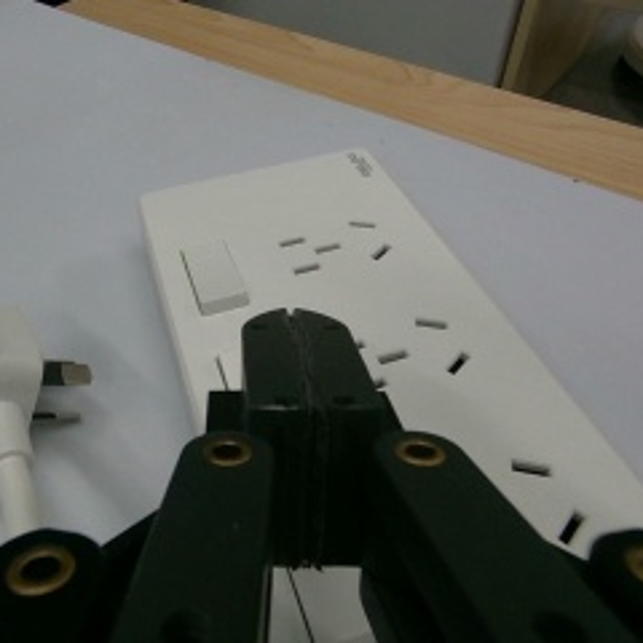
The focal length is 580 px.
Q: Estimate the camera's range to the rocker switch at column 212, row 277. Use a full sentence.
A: The z-distance from the camera to the rocker switch at column 212, row 277 is 16.8 centimeters.
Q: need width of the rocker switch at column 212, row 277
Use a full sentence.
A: Width-wise, the rocker switch at column 212, row 277 comes in at 1.3 centimeters.
